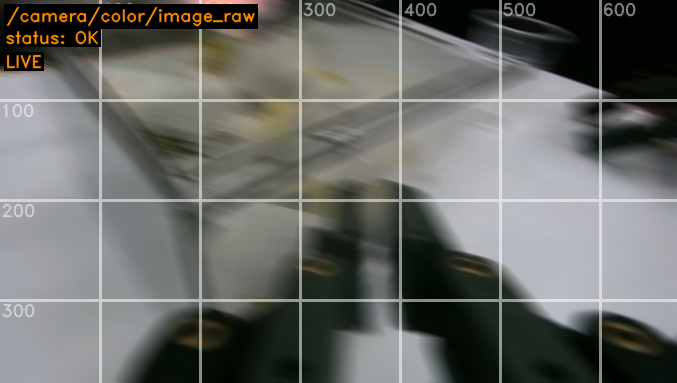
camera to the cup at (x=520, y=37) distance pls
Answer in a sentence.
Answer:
The cup at (x=520, y=37) sits about 28.6 cm away.
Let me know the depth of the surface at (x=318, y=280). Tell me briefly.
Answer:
Around 6.5 cm.
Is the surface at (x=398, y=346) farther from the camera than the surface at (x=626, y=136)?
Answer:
no
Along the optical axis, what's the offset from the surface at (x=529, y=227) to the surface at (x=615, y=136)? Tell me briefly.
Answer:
Close to 6.9 cm.
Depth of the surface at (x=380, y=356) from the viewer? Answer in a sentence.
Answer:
It's 16.0 cm away.
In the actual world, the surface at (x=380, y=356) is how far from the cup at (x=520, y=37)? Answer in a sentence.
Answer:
My estimate is 27.4 cm.
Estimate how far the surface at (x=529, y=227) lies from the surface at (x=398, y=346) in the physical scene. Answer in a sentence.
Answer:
It comes to 14.0 cm.
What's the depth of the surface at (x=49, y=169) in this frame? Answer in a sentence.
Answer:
I'd estimate 22.2 cm.
